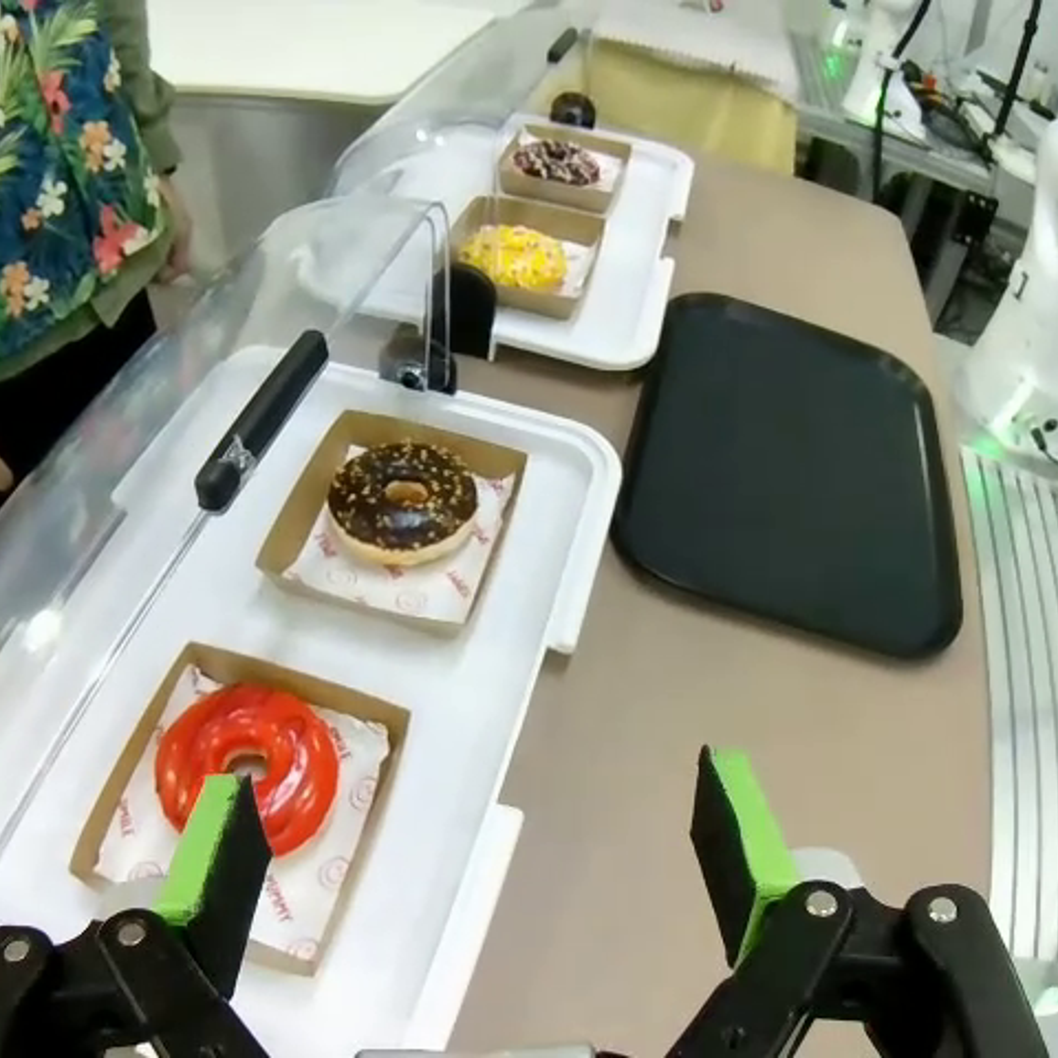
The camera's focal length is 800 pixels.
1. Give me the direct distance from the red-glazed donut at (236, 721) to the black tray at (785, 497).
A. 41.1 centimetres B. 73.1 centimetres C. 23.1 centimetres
A
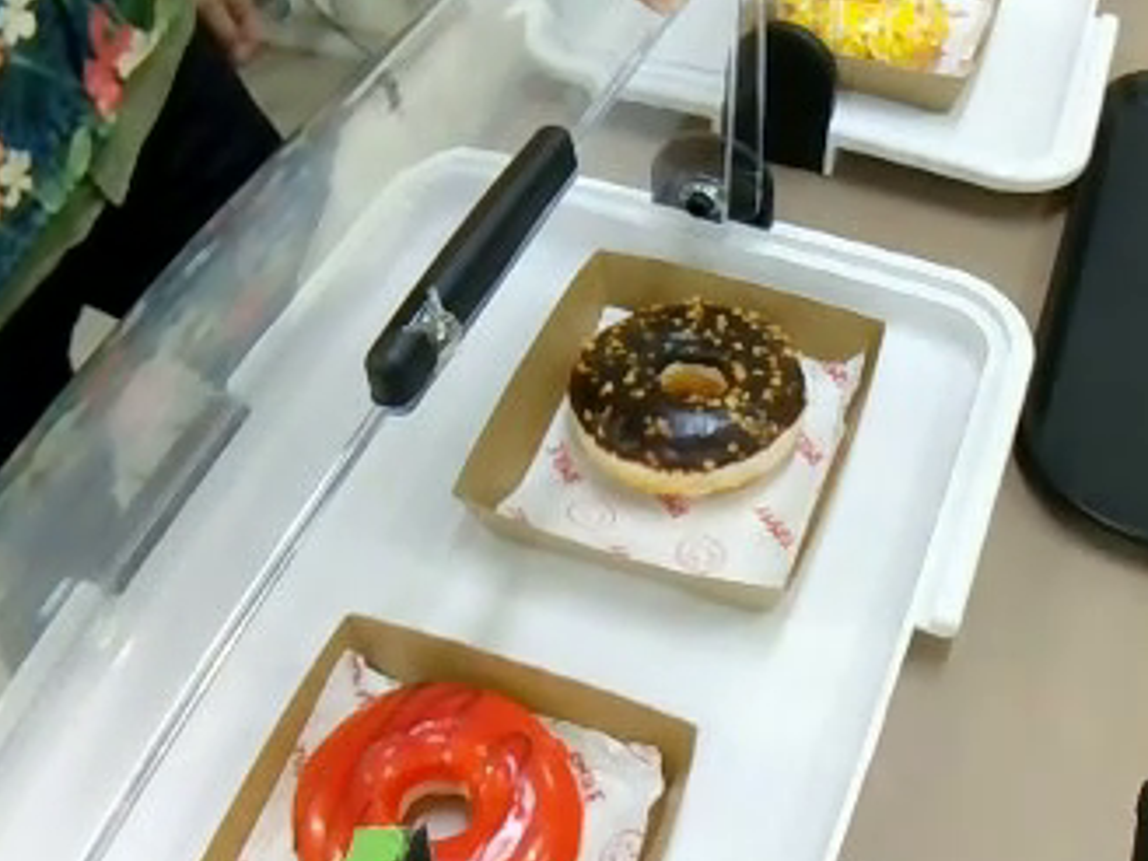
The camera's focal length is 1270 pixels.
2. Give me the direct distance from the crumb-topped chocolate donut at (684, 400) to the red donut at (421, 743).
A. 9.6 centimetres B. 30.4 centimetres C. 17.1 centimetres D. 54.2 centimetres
C
